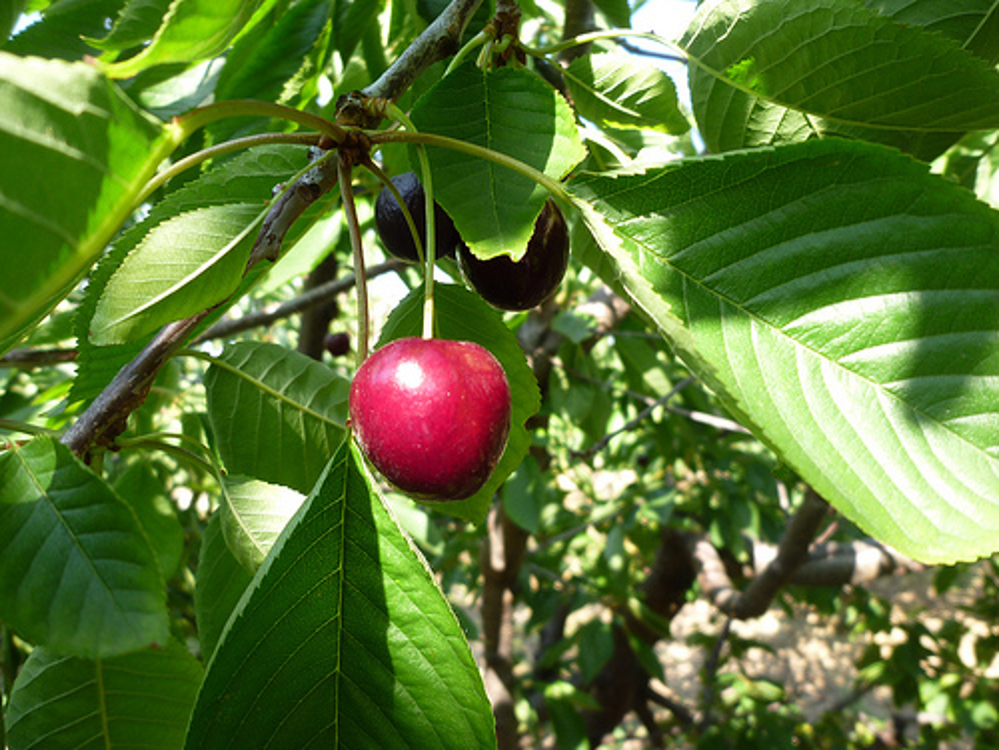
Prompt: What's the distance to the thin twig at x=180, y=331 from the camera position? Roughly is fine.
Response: Approx. 17 centimetres

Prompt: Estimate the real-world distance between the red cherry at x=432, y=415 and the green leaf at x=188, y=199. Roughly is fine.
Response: Approx. 6 centimetres

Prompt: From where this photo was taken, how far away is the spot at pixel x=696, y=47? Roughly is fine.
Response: Approx. 18 centimetres

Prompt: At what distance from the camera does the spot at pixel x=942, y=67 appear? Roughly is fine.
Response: Approx. 15 centimetres

